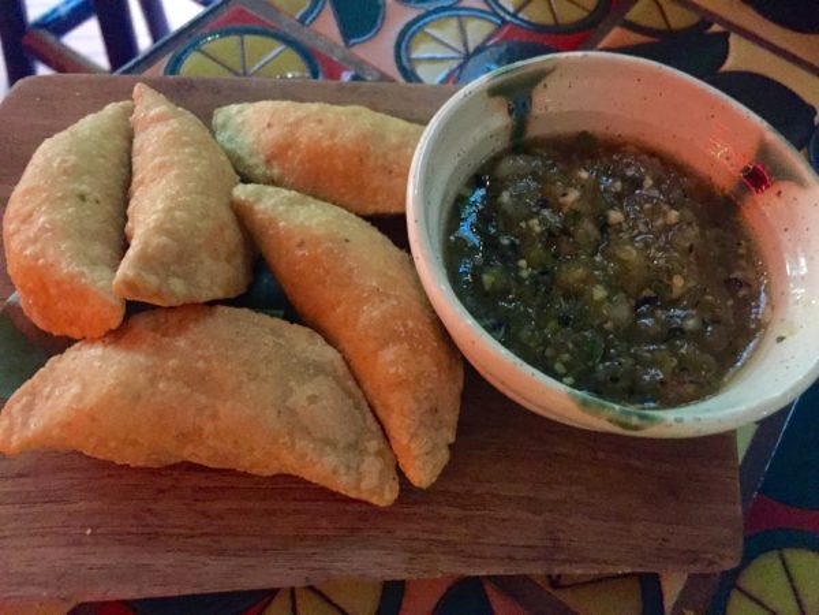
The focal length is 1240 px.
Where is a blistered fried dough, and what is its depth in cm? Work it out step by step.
Pixel: (365, 317)
Edges: (264, 186), (447, 459)
Span in pixels = √((447 − 264)² + (459 − 186)²) = 329 px
Physical span ≈ 9.6 cm
Distance from the camera = focal length × physical span / span in pixels = 1240 × 9.6 / 329 = 36.2 cm
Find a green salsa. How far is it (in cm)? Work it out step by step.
Pixel: (609, 269)
Edges: (456, 198), (754, 338)
Span in pixels = √((754 − 456)² + (338 − 198)²) = 329 px
Physical span ≈ 9.7 cm
Distance from the camera = focal length × physical span / span in pixels = 1240 × 9.7 / 329 = 36.6 cm
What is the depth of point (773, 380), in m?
0.338
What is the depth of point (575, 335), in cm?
35.4
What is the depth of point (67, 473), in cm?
35.9
